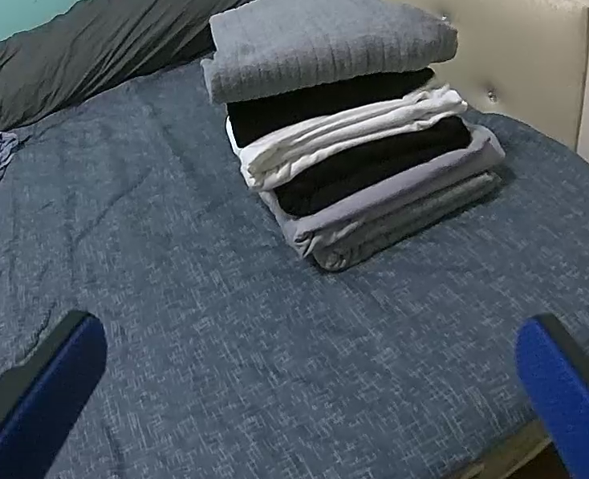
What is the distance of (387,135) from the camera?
48.7 centimetres

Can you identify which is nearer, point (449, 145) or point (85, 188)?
point (449, 145)

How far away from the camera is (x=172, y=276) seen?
602mm

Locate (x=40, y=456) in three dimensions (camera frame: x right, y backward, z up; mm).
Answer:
(-50, -83, -44)

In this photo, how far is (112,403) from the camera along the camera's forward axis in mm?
462

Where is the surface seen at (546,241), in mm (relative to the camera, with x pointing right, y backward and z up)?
(265, -481, -8)

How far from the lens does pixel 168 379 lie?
477mm

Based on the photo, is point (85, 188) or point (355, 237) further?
point (85, 188)

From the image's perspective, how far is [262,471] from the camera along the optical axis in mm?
375

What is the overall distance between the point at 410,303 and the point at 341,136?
0.178 meters

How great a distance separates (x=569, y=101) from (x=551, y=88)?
0.096 ft

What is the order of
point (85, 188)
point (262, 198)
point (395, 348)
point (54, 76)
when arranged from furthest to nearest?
1. point (54, 76)
2. point (85, 188)
3. point (262, 198)
4. point (395, 348)

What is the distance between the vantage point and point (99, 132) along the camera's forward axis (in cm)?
97.0

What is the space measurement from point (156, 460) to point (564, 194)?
0.513 meters

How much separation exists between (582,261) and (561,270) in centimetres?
2.7

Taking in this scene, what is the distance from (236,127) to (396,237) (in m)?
0.210

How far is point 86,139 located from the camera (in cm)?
96.0

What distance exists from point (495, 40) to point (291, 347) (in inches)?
18.86

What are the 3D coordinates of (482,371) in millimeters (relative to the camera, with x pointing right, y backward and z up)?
(161, -401, -118)

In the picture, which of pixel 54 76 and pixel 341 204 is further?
pixel 54 76

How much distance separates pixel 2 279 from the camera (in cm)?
65.2

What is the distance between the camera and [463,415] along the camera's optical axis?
38.0 cm

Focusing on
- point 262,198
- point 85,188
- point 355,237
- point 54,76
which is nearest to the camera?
point 355,237
